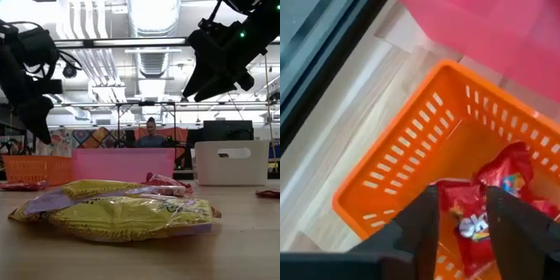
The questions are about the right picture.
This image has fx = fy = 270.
Prompt: How far does the hand need to go straight ahead to be even with the red packet at 471,230, in millimeters?
Response: 51 mm forward.

Prompt: Would moving the gripper 120 mm in its pointing direction leave it still before the orange basket at 386,177? (yes/no)
Response: no

Prompt: What left-right shift would put the TCP in line with the orange basket at 386,177, in millimeters?
Response: Just about 46 mm left.

